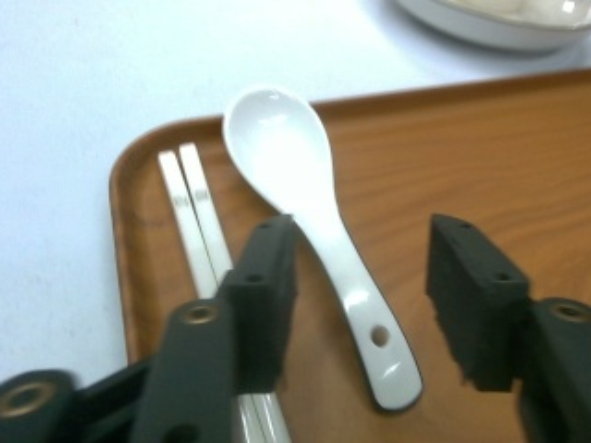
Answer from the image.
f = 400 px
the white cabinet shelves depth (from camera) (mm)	no white cabinet shelves visible
